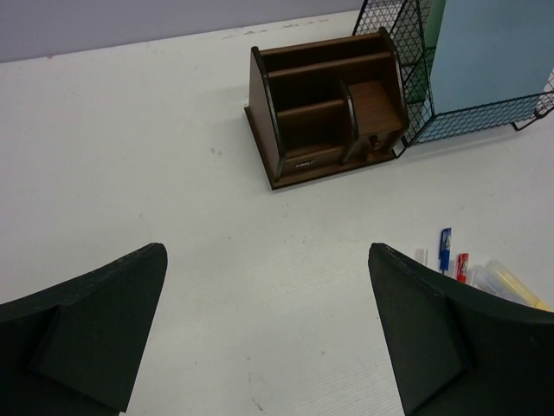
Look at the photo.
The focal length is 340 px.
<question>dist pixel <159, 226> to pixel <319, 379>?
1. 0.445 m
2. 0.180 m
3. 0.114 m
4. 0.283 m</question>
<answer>4.</answer>
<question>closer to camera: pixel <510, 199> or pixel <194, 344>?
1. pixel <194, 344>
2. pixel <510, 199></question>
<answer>1.</answer>
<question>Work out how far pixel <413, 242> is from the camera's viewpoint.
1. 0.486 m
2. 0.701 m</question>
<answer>1.</answer>
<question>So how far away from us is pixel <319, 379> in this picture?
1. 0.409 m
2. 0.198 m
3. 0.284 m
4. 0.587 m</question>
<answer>1.</answer>
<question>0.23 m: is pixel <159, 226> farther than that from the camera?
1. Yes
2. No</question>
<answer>1.</answer>
